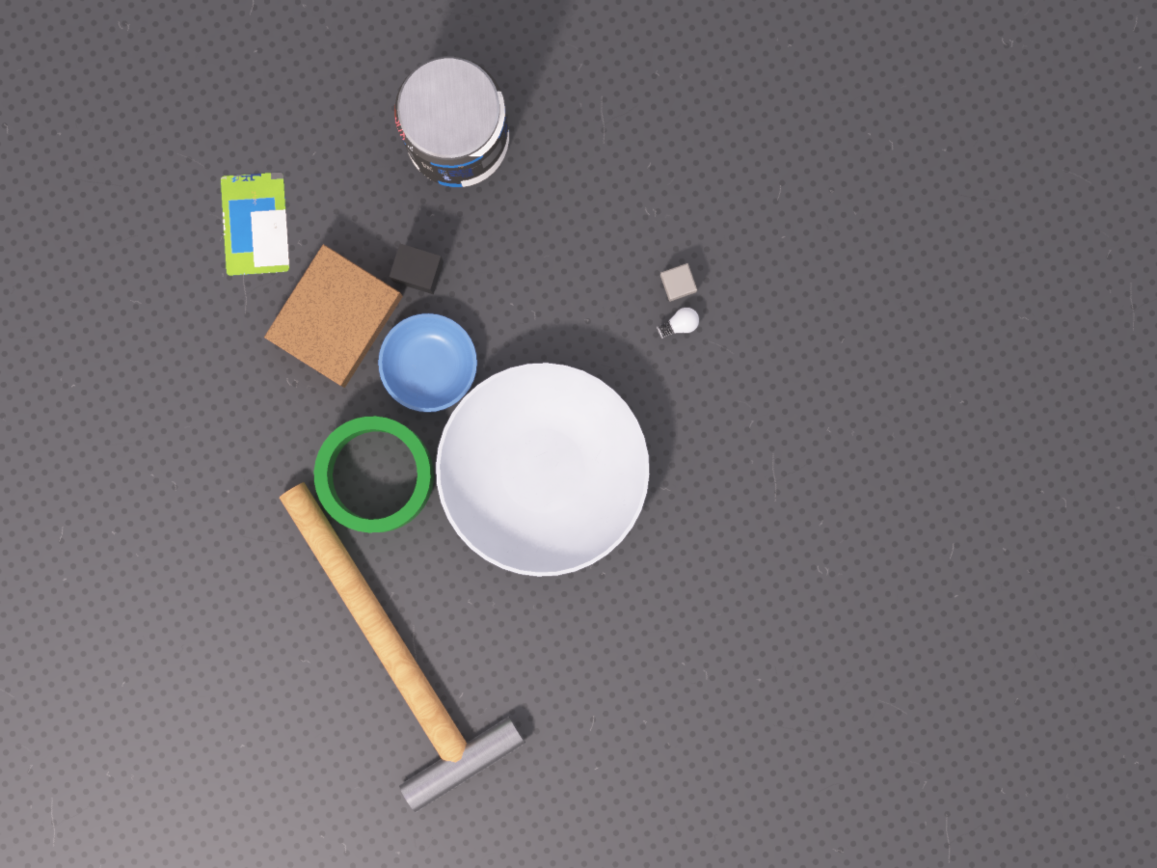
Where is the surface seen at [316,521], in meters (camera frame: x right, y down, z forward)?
(-0.222, 0.074, 2.063)

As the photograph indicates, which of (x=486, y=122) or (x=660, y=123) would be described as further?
(x=660, y=123)

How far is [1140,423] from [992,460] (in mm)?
131

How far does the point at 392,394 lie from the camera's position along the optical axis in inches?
81.46

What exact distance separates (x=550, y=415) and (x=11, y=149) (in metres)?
0.519

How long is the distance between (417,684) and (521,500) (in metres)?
0.180

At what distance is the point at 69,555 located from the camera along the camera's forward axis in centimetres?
208.6

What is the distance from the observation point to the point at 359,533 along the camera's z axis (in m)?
2.087

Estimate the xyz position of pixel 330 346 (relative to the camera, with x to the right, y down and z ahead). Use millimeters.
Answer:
(-210, -74, 2055)

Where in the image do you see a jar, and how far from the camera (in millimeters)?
(452, 121), 1950 millimeters

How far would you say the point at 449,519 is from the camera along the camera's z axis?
2.040 metres

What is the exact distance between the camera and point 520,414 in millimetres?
2084

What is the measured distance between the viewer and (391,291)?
2.057 meters

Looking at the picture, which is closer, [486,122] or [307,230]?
[486,122]

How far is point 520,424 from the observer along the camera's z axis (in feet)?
6.843

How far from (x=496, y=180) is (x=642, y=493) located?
0.301 m

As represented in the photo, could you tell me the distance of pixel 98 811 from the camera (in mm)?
2078
